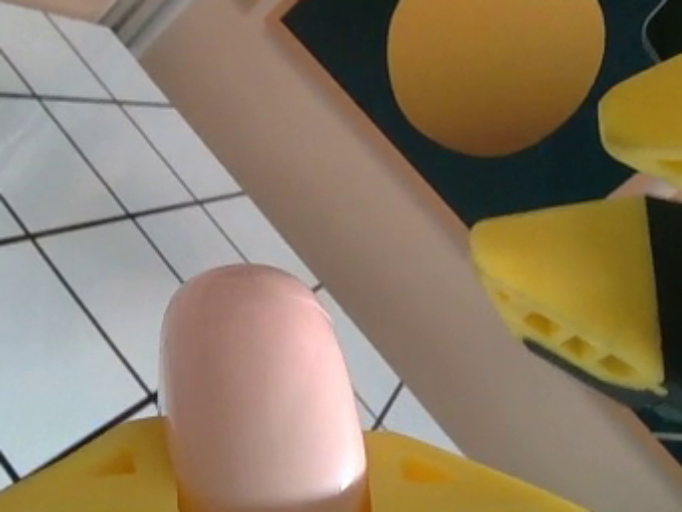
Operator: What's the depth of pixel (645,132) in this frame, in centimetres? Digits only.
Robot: 16.0
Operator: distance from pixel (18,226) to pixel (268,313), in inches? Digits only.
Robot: 13.0
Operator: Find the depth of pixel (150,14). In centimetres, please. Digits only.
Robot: 71.9
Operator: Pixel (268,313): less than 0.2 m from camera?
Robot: yes
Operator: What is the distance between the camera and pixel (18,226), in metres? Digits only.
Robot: 0.378
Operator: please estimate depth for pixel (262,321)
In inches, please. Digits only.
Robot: 3.3
